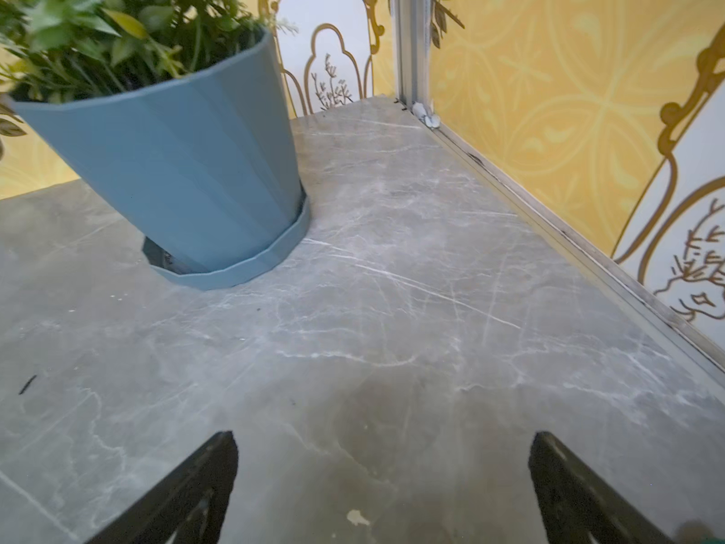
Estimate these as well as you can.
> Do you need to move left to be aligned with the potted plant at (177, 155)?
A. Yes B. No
A
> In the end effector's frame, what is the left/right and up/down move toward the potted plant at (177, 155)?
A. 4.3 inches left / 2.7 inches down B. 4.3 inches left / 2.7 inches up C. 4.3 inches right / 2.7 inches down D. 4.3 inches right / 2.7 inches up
B
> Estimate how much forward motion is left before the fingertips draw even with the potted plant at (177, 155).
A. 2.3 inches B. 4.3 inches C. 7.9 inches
B
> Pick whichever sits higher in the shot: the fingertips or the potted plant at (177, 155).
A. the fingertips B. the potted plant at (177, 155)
B
